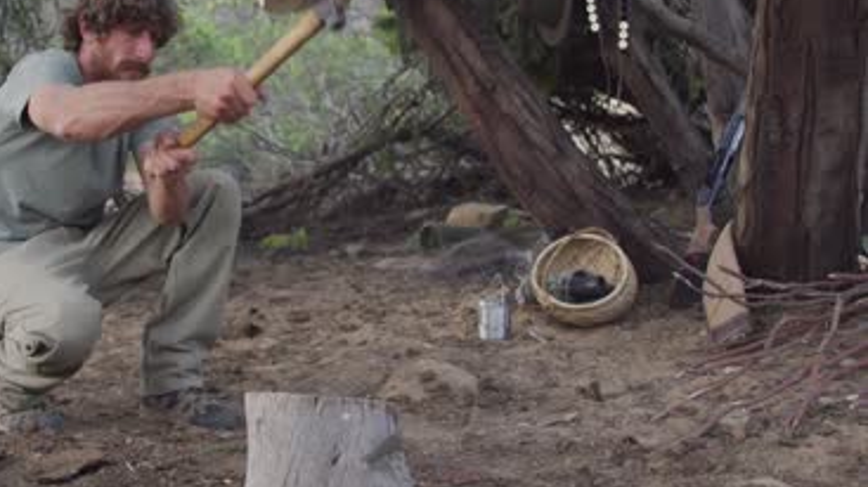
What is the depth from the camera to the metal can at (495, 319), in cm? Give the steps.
Edge pixels: (493, 292), (493, 341)
Physical span across the line of sight ≈ 16.1 cm
Span in the image = 341 − 292 = 49 px
Focal length ≈ 1480 px
Distance = focal length × physical span / span in the image = 1480 × 16.1 / 49 = 486.3 cm
